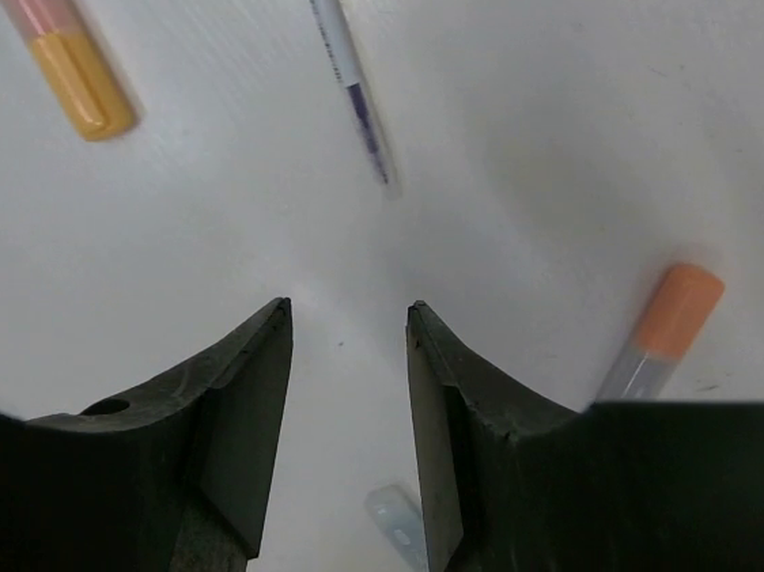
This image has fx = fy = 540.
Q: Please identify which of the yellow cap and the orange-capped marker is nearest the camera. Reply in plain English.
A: Looking at the yellow cap and the orange-capped marker, the camera sits closer to the yellow cap.
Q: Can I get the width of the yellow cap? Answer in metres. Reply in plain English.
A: The estimated width of the yellow cap is 0.023 m.
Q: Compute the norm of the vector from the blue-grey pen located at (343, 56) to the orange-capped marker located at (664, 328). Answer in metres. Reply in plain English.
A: Between the blue-grey pen and the orange-capped marker, the distance is 0.189 m.
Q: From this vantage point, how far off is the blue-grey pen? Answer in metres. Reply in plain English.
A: The blue-grey pen is at a depth of 0.217 m.
